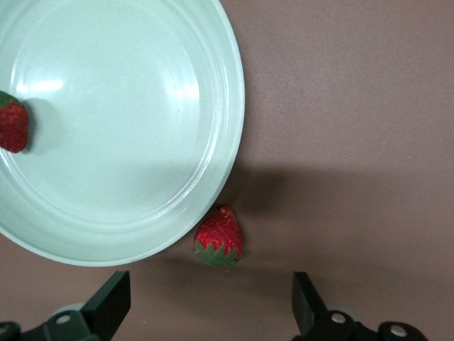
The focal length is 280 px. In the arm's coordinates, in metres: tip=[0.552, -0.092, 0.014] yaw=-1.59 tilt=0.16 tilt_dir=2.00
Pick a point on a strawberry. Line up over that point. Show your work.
Strawberry: pixel (218, 238)
Going straight down, the gripper lands at: (217, 262)
Gap right in the image: about 0.004 m
Gap up in the image: about 0.024 m
Image right, in the arm's axes = (cos(yaw), sin(yaw)) = (cos(-1.59), sin(-1.59)) = (-0.019, -1.000)
Image up, in the arm's axes = (-sin(yaw), cos(yaw)) = (1.000, -0.019)
Move = gap right * image right + gap up * image up = 0.004 * (-0.019, -1.000) + 0.024 * (1.000, -0.019) = (0.024, -0.004) m
Goal = tip + move = (0.552, -0.092) + (0.024, -0.004) = (0.576, -0.096) m
Distance to move = sqrt(0.024^2 + (-0.004)^2) = 0.024 m
Lined up to begin with (within 0.02 m)? 0.024 >= 0.02, so no
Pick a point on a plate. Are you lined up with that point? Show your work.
Plate: pixel (130, 85)
Going straight down, the gripper lands at: (217, 262)
Gap right in the image: about -0.054 m
Gap up in the image: about 0.116 m
Image right, in the arm's axes = (cos(yaw), sin(yaw)) = (cos(-1.59), sin(-1.59)) = (-0.019, -1.000)
Image up, in the arm's axes = (-sin(yaw), cos(yaw)) = (1.000, -0.019)
Move = gap right * image right + gap up * image up = -0.054 * (-0.019, -1.000) + 0.116 * (1.000, -0.019) = (0.117, 0.052) m
Goal = tip + move = (0.552, -0.092) + (0.117, 0.052) = (0.669, -0.040) m
Distance to move = sqrt(0.117^2 + 0.052^2) = 0.128 m
Lined up (within 0.02 m)? 0.128 >= 0.02, so no
